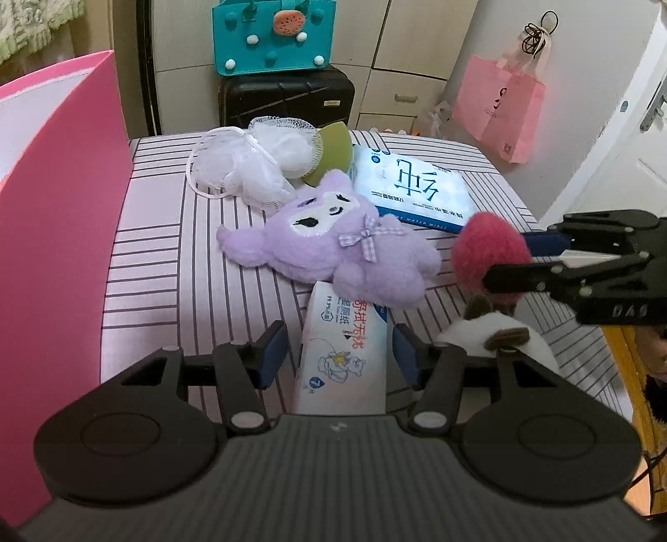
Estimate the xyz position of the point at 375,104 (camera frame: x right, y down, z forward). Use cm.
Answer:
(14.5, -57.1, 105.8)

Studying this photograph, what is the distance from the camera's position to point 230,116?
27.34 inches

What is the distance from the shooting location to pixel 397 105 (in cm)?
108.8

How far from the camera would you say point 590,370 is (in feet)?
0.617

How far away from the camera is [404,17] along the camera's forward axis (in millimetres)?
777

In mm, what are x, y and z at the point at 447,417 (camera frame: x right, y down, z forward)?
(24, 35, 59)

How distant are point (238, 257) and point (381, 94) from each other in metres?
1.059

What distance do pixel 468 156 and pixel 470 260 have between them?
229mm

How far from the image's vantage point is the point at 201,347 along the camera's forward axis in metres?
0.153

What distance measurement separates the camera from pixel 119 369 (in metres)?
0.131

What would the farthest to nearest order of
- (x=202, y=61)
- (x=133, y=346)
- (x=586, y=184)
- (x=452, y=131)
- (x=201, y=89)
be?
(x=452, y=131)
(x=201, y=89)
(x=202, y=61)
(x=586, y=184)
(x=133, y=346)

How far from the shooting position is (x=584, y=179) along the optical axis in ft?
2.086

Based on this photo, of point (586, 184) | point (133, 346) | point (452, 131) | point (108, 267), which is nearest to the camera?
point (133, 346)

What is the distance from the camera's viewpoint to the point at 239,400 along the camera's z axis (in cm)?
6.9

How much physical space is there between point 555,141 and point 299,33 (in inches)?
28.70

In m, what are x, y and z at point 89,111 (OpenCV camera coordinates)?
(-0.143, -0.085, 0.122)

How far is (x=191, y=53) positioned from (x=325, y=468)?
3.235 ft

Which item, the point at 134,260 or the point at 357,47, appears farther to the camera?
the point at 357,47

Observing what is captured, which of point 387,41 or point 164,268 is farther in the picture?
point 387,41

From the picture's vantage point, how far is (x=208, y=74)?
764 millimetres

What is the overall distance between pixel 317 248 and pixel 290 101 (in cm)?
68.0

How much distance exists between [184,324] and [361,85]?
1.052m

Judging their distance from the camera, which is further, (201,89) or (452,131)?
(452,131)
